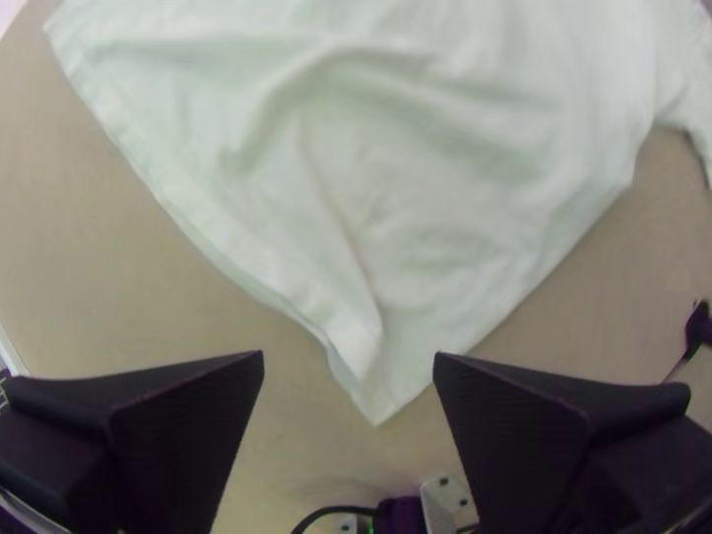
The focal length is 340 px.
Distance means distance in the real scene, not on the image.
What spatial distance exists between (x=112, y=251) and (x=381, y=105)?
0.680 feet

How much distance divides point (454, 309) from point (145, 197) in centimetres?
21.5

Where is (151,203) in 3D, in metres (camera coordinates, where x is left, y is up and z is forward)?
(0.134, 0.043, 0.194)

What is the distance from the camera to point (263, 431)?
224mm

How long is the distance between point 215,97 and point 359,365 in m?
0.195

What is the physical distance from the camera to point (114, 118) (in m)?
0.181

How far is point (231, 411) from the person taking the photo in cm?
8.4

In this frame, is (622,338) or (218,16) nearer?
(218,16)

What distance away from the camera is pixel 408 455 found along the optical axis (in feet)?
0.748

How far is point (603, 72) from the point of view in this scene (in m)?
0.175

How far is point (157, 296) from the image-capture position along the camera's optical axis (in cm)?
20.5

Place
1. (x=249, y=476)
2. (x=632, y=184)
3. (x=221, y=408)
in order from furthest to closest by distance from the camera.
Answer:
(x=249, y=476), (x=632, y=184), (x=221, y=408)

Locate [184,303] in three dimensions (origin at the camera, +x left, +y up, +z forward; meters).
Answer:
(0.114, -0.024, 0.206)

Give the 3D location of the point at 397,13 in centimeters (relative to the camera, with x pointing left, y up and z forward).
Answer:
(-2.7, 16.0, 17.1)

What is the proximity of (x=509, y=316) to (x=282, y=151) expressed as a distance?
17.8cm

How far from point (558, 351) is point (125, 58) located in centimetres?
38.7

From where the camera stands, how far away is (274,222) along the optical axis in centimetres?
19.7

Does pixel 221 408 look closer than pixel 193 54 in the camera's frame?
Yes

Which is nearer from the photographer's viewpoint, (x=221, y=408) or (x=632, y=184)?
(x=221, y=408)

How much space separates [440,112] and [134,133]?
0.658 ft

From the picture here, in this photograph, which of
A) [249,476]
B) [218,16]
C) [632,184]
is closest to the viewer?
[218,16]

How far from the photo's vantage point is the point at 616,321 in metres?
0.212

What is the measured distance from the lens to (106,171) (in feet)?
0.618
